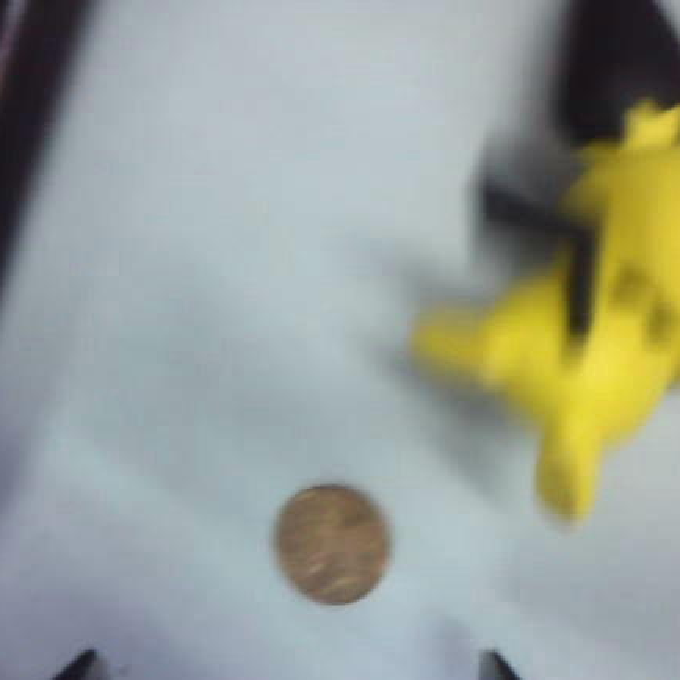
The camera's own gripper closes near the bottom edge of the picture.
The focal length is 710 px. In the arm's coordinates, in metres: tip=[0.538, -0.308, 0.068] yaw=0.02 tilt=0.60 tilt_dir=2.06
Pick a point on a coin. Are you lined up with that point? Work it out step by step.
Coin: pixel (332, 536)
Spot straight below the gripper: (344, 610)
Offset right in the image ~ -0.003 m
Offset up in the image ~ 0.012 m
Image right, in the arm's axes = (cos(yaw), sin(yaw)) = (cos(0.02), sin(0.02)) = (1.000, 0.020)
Image up, in the arm's axes = (-sin(yaw), cos(yaw)) = (-0.020, 1.000)
Move = offset right * image right + offset up * image up = -0.003 * (1.000, 0.020) + 0.012 * (-0.020, 1.000) = (-0.003, 0.012) m
Target = tip + move = (0.538, -0.308) + (-0.003, 0.012) = (0.535, -0.296) m
Distance to move = sqrt((-0.003)**2 + 0.012**2) = 0.012 m
Lined up (within 0.02 m)? 0.012 < 0.02, so yes
